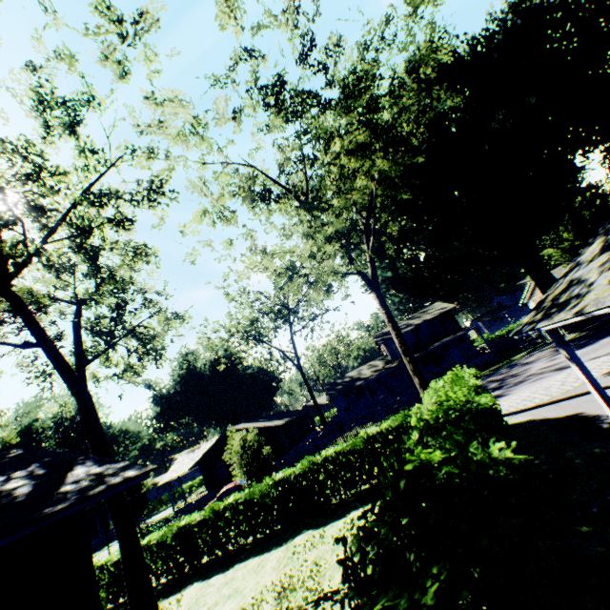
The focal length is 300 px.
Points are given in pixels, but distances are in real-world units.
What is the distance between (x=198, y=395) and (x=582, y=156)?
211 feet

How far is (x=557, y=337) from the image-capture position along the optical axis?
778 cm

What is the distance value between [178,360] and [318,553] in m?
53.4

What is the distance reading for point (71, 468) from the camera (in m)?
5.51

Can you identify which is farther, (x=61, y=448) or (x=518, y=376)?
(x=61, y=448)

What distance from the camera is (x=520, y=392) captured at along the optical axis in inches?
683

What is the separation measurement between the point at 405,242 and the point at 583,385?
21129 mm

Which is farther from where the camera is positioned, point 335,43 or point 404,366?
point 404,366

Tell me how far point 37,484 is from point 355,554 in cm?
509

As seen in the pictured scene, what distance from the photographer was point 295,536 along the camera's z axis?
12773mm

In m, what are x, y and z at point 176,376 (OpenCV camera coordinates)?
(-23.58, 13.23, 56.09)

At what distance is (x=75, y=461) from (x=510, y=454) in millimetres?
7419

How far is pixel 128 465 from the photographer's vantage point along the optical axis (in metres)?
5.09

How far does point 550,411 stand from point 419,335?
30.2m

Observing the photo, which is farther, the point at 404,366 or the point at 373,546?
the point at 404,366

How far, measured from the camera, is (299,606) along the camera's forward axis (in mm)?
7891

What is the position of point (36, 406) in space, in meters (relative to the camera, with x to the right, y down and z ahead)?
(-64.49, 24.40, 73.31)

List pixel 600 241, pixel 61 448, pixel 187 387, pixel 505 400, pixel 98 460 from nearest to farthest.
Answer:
pixel 98 460, pixel 600 241, pixel 505 400, pixel 187 387, pixel 61 448

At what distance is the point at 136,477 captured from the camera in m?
4.60

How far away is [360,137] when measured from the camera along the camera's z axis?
16641 millimetres

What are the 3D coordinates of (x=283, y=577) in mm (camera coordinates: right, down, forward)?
(-692, 8782, 9844)

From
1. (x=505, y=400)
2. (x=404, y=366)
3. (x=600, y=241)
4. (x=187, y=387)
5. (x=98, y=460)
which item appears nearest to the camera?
(x=98, y=460)

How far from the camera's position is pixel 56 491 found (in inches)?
175
